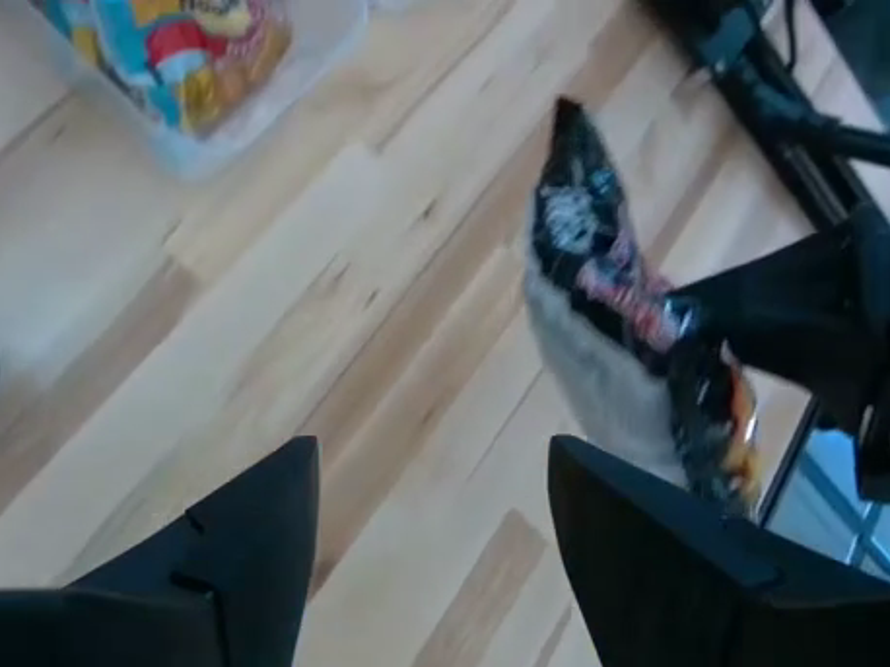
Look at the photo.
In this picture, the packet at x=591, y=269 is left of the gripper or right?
right
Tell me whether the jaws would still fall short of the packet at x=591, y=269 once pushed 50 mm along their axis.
yes
